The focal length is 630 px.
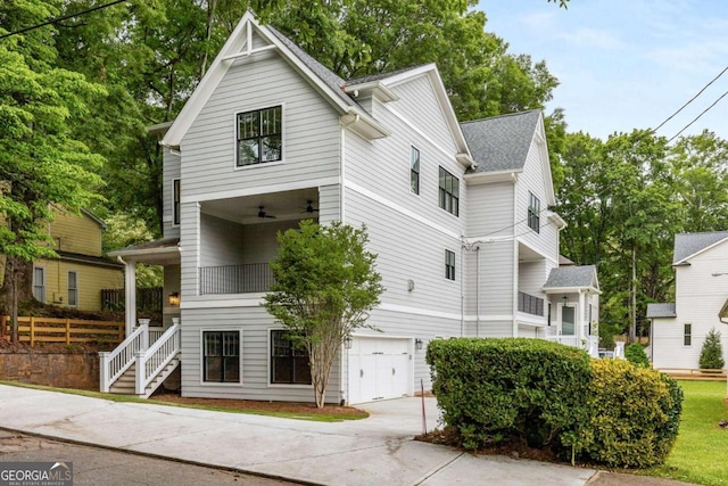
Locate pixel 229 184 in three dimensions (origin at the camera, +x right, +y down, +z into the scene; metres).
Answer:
(-3.65, -1.57, 17.02)

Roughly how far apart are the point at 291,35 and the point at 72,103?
47.7 feet

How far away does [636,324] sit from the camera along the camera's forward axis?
177 ft

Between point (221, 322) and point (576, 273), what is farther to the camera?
point (576, 273)

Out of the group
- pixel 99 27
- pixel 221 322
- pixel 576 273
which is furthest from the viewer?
pixel 576 273

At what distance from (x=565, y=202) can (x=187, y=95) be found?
91.9 ft

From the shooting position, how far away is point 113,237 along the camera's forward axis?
33062 millimetres

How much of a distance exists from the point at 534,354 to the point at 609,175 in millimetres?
37404

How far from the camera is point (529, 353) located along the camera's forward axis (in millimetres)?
8625

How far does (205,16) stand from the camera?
2691cm

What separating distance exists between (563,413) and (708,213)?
47700 mm

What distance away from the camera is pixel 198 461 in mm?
7902

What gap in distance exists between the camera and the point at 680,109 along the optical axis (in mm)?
13898

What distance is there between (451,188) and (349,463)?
15711 millimetres

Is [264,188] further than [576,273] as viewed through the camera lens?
No

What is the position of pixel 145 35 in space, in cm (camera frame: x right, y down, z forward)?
(-910, -861, 2612)

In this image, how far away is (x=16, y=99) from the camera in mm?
17781

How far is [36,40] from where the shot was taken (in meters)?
19.3

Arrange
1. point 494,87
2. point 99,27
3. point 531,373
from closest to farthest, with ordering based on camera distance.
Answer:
1. point 531,373
2. point 99,27
3. point 494,87

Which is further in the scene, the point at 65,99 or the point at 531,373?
the point at 65,99

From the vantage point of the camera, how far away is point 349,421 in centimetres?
1224

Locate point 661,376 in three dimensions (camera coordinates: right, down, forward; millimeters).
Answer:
(4179, 1870, 8828)

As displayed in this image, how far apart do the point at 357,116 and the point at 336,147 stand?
0.93 m
